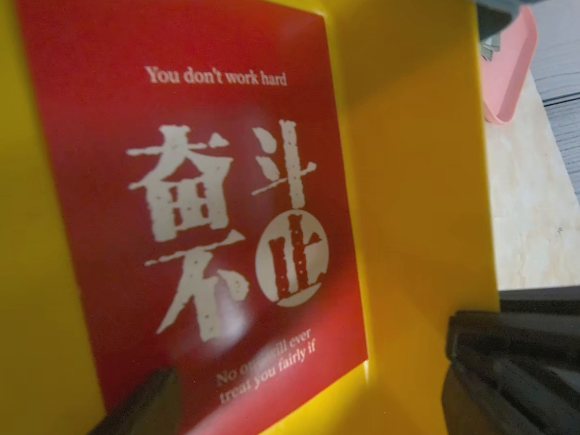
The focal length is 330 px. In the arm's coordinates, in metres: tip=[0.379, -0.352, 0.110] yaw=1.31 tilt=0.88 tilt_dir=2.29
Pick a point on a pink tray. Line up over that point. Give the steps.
Pink tray: at (506, 70)
Spot straight below the gripper: (273, 366)
Offset right in the picture ≈ 0.353 m
Offset up in the picture ≈ 0.256 m
Picture right, in the arm's axes = (cos(yaw), sin(yaw)) = (cos(1.31), sin(1.31)) = (0.258, 0.966)
Picture up, in the arm's axes = (-sin(yaw), cos(yaw)) = (-0.966, 0.258)
Move = offset right × picture right + offset up × picture up = 0.353 × (0.258, 0.966) + 0.256 × (-0.966, 0.258) = (-0.156, 0.407) m
Target = tip + move = (0.379, -0.352) + (-0.156, 0.407) = (0.223, 0.055) m
Length of the move = √((-0.156)² + 0.407²) = 0.436 m
Lined up already (within 0.02 m)? 0.436 ≥ 0.02, so no
